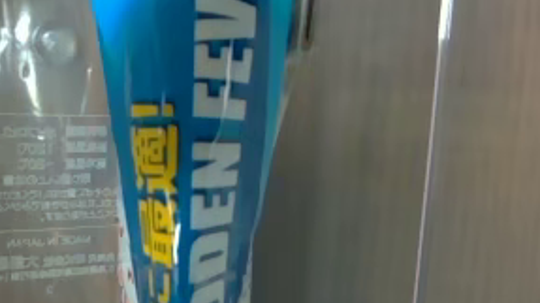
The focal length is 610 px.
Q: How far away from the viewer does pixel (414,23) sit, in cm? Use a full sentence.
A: From the viewpoint of this photo, pixel (414,23) is 20.6cm away.
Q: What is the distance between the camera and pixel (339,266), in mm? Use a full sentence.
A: In this image, the depth of pixel (339,266) is roughly 202mm.
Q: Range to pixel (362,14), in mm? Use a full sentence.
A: The depth of pixel (362,14) is 194mm.
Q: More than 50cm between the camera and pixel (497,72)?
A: No.
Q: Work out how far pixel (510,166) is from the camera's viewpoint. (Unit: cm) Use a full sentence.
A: The camera is separated from pixel (510,166) by 23.7cm.
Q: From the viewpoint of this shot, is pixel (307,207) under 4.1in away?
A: No.
